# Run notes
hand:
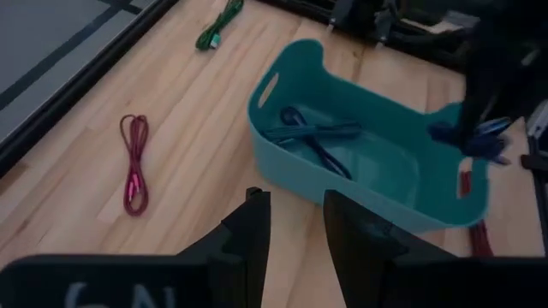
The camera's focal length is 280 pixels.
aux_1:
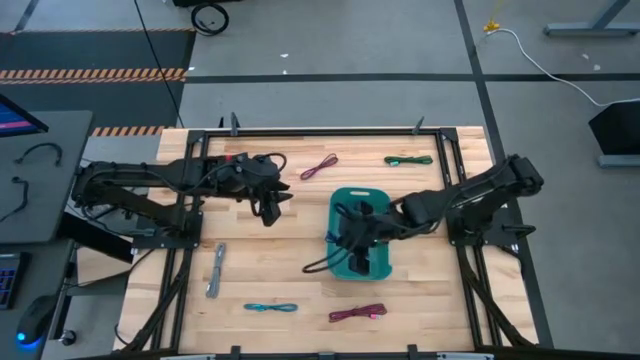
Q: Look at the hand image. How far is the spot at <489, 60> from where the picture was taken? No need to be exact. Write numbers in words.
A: twenty centimetres
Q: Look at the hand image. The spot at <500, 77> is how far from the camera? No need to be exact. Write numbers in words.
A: twenty centimetres
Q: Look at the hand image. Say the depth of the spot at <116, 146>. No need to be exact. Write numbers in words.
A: thirty-nine centimetres
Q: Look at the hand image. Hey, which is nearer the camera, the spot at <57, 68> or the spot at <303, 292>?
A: the spot at <303, 292>
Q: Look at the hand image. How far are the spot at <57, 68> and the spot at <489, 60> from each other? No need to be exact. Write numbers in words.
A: one hundred eighty-four centimetres
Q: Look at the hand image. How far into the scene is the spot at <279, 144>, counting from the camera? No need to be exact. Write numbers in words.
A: forty-two centimetres
